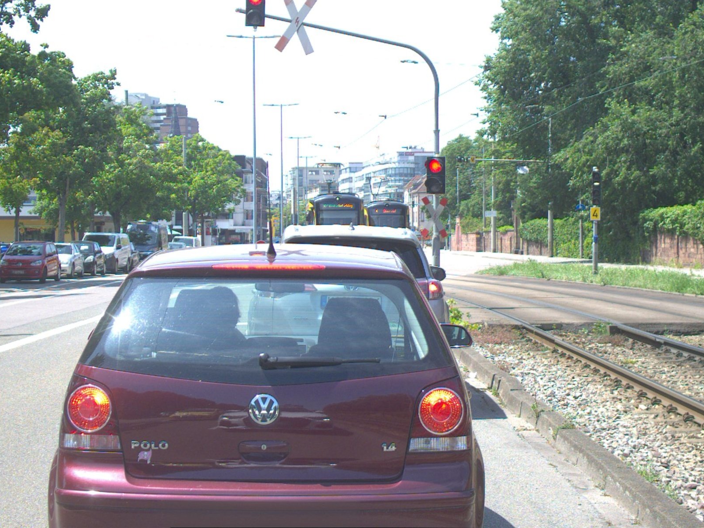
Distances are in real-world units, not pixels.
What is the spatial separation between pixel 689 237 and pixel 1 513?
57072 mm

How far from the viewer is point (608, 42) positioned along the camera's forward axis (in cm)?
7432

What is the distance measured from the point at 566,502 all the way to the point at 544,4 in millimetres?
64798

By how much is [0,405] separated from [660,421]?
19.0 feet

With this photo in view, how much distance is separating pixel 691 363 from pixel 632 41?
55730 mm

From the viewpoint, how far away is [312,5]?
2981 centimetres

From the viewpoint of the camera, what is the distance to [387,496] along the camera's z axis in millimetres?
5231

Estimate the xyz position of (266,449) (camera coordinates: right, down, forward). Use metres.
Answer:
(-0.29, 0.63, 5.18)

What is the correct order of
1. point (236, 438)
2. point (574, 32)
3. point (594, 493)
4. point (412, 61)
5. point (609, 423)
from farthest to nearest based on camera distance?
1. point (574, 32)
2. point (412, 61)
3. point (609, 423)
4. point (594, 493)
5. point (236, 438)

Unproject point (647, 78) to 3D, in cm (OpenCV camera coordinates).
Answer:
(1453, -903, 7429)

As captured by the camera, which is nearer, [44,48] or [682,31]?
[44,48]

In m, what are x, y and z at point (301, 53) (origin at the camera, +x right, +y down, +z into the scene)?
(-1.00, -4.17, 29.99)

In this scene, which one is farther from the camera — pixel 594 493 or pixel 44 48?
pixel 44 48

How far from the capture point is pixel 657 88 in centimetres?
7022

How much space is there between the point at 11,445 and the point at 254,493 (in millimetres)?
6026

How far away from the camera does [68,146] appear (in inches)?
2506

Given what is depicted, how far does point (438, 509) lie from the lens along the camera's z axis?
523cm

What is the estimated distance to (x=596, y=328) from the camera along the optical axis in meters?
24.3

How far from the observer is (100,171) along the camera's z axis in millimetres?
72770

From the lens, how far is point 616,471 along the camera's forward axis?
367 inches

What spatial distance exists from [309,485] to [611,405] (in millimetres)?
9283

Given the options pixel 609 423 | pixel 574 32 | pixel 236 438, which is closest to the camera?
pixel 236 438

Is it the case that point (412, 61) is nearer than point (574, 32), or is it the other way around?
point (412, 61)
